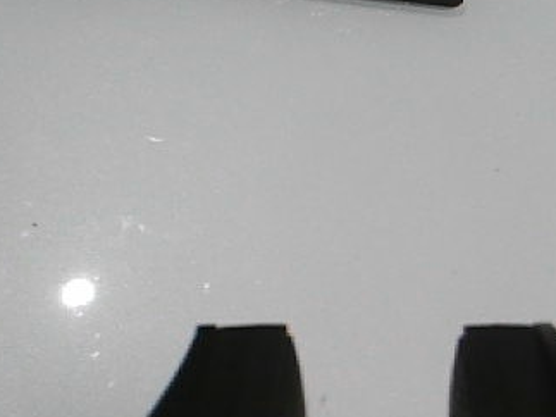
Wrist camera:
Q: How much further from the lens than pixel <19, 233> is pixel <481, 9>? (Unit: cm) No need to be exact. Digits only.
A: 13
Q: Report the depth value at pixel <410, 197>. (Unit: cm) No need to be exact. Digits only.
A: 49
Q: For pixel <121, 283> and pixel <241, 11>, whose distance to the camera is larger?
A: pixel <241, 11>
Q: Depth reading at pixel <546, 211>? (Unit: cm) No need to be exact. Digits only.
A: 49
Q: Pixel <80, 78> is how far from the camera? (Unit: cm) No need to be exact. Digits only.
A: 54
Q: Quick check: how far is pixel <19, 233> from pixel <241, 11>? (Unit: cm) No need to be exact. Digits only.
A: 22
